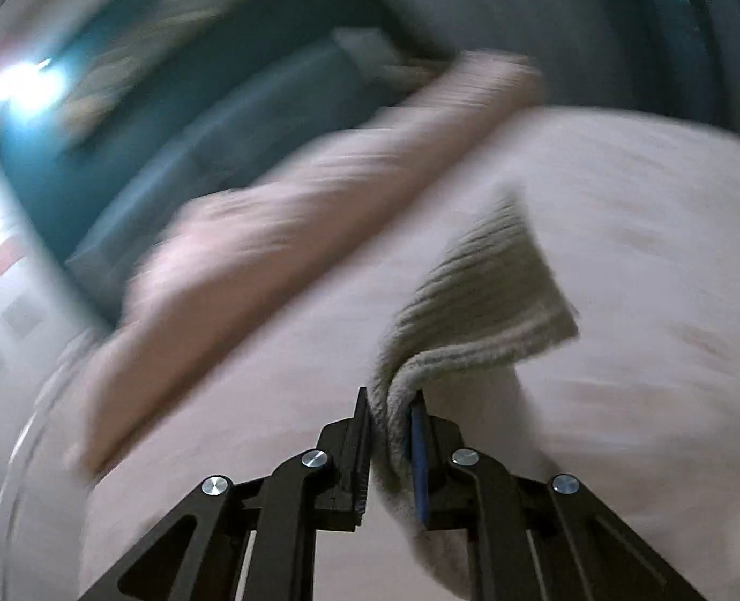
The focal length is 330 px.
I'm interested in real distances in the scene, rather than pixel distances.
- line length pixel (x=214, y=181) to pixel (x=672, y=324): 1628 mm.
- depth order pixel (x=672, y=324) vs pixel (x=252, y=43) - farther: Pixel (x=252, y=43).
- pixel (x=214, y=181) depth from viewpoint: 1350 mm.
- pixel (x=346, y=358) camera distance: 355 mm.
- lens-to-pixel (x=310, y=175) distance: 604 mm.
